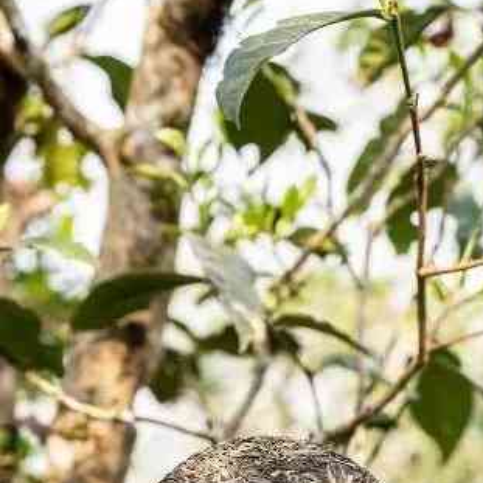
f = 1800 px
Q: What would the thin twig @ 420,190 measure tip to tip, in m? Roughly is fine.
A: Approximately 0.23 m.
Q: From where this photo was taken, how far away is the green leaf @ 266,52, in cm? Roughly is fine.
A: Approximately 111 cm.
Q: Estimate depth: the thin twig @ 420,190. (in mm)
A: Approximately 1186 mm.
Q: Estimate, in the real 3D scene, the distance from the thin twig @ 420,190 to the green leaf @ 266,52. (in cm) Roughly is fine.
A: Approximately 15 cm.
